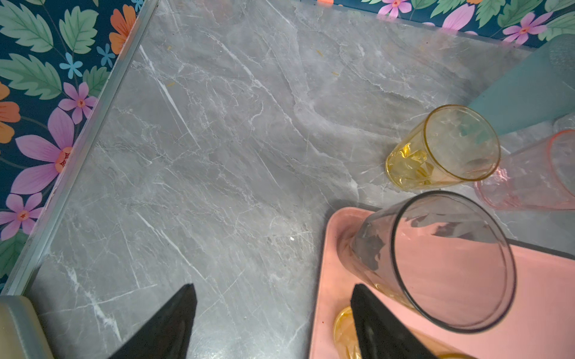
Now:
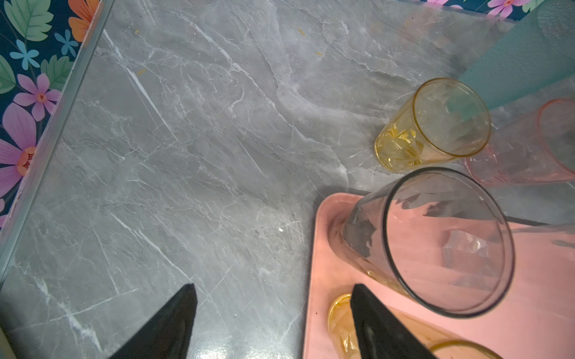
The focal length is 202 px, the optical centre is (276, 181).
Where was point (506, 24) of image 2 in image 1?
[521, 52]
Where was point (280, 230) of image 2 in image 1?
[291, 238]
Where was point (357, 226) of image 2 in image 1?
[366, 240]
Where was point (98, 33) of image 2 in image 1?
[134, 48]
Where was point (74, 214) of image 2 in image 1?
[104, 210]
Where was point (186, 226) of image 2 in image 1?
[203, 229]
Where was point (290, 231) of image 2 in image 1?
[301, 240]
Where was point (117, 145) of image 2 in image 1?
[146, 150]
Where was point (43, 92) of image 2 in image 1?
[83, 98]
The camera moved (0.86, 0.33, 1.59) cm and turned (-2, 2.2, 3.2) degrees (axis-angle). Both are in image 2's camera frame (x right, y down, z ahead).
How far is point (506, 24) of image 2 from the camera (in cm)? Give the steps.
Match in image 1: (521, 52)
Lens distortion: small, but non-square pixels can throw off triangulation
Depth by eye ≈ 36.4 cm
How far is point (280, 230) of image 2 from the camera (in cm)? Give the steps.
Match in image 1: (291, 238)
Lens distortion: small
With the camera's turn undone = (291, 238) rotated by (2, -2.2, -3.2) degrees = (286, 230)
Parallax in x = 286 - 280 = 6 px, too small to triangulate
Depth by eye ≈ 25.6 cm
